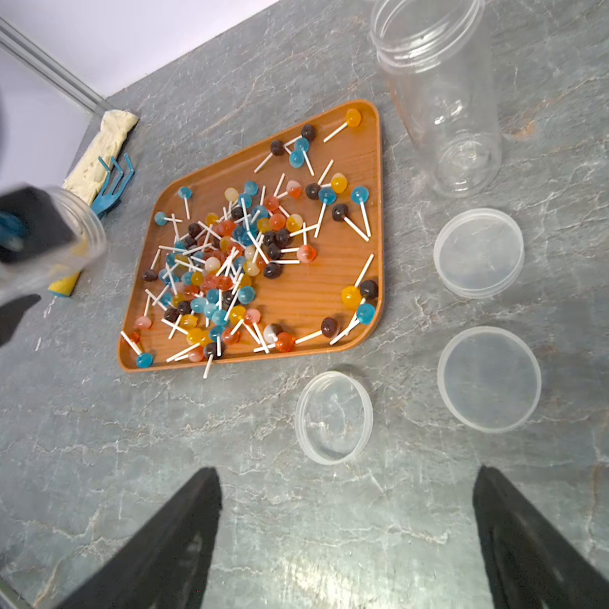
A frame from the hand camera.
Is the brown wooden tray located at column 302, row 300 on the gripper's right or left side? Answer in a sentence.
With the gripper as reference, the brown wooden tray located at column 302, row 300 sits to the left.
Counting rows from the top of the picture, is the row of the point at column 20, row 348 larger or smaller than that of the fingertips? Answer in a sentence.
The row number is smaller for the point at column 20, row 348.
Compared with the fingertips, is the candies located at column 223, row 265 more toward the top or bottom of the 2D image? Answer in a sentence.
The candies located at column 223, row 265 is closer to the top edge than the fingertips.
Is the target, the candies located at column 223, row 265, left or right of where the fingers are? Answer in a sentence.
Measured against the claw, the candies located at column 223, row 265 lie left.
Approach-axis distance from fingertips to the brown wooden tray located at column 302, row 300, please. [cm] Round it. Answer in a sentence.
Measured along the approach axis, the fingertips are short of the brown wooden tray located at column 302, row 300 by 19 cm.
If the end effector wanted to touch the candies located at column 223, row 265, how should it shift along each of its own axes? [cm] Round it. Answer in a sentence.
In the gripper's own frame, the offset from the fingertips to the candies located at column 223, row 265 is 12 cm to the left, 3 cm down and 24 cm forward.
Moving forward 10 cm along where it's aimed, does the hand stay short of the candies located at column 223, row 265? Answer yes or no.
yes
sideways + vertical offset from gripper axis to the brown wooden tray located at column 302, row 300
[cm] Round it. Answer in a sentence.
In the end effector's frame, pointing the fingers straight at the brown wooden tray located at column 302, row 300 calls for a shift of 4 cm to the left and 4 cm down.
